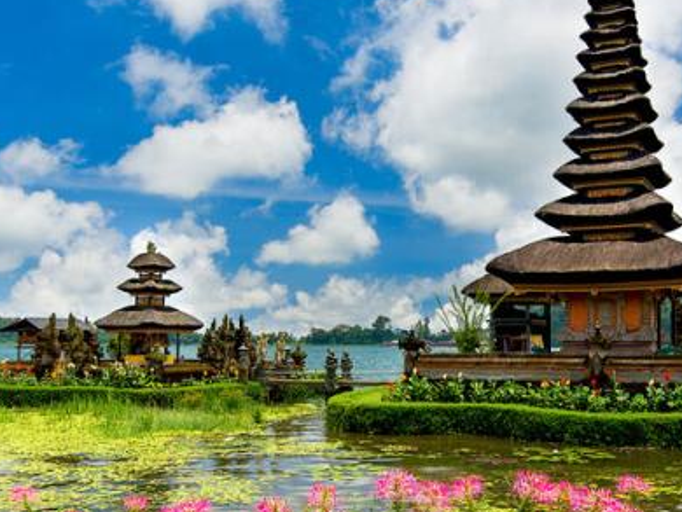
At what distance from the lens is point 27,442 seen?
65.1 feet

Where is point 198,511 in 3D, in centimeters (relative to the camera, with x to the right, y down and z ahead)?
(-60, 108, 350)

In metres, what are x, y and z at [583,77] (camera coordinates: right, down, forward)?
(8.99, -6.62, 30.00)

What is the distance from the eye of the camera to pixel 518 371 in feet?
70.5

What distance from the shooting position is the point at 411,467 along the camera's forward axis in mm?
15281

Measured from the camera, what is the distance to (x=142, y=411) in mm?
23777

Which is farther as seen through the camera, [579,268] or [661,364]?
[579,268]

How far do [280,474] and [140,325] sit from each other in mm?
28951

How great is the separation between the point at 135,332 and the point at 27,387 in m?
12.6

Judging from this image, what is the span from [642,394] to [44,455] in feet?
45.3

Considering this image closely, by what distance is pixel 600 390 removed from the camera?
1968cm

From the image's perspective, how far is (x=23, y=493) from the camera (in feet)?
13.2

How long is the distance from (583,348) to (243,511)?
1706cm

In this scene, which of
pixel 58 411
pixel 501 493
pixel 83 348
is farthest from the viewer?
pixel 83 348

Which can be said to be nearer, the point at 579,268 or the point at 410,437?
the point at 410,437

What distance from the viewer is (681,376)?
19420 millimetres

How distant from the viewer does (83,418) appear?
24.7m

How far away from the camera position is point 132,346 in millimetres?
46868

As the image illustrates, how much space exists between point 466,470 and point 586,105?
18490 mm

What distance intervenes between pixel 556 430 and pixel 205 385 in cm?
1600

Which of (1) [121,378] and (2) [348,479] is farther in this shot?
(1) [121,378]

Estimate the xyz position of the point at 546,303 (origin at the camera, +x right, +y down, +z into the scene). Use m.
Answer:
(7.62, 1.75, 30.02)

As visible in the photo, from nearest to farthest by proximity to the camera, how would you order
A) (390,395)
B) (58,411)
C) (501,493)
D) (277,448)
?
(501,493)
(277,448)
(390,395)
(58,411)
